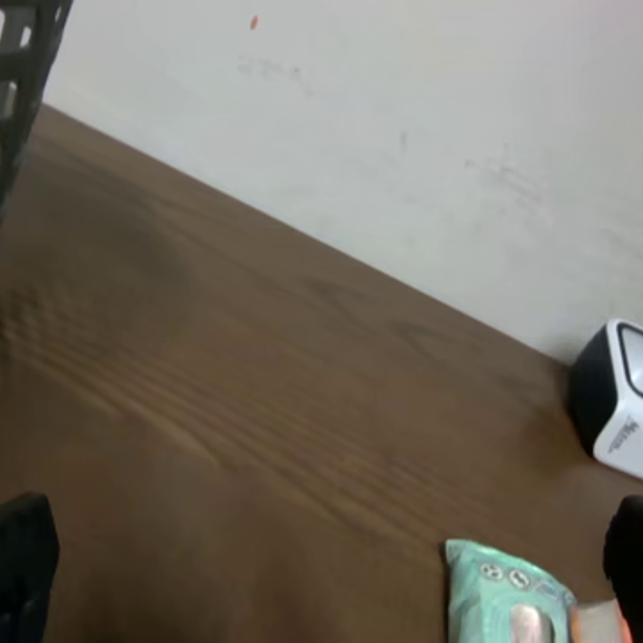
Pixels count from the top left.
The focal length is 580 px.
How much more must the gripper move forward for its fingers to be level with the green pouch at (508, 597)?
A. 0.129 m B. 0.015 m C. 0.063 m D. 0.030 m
A
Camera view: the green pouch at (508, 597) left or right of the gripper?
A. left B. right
B
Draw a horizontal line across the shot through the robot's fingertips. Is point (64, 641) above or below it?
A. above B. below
B
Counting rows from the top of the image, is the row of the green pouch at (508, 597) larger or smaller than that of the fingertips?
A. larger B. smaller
A
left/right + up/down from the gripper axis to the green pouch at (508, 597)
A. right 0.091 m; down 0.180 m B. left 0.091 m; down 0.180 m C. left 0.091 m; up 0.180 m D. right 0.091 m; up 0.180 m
A
